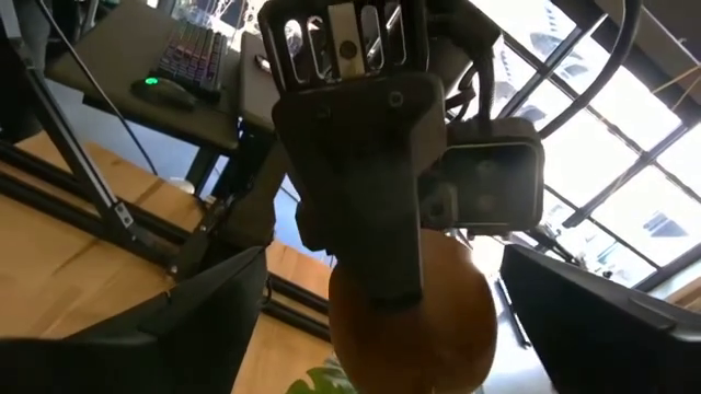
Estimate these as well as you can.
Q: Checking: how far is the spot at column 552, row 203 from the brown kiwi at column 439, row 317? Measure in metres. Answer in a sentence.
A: It comes to 4.31 metres.
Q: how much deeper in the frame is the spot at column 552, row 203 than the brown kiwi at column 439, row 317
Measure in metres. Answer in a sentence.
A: That's about 3.76 metres.
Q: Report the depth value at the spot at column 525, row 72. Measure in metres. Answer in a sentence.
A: It's roughly 3.26 metres from the lens.
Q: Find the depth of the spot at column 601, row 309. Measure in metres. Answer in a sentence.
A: I'd estimate 0.07 metres.
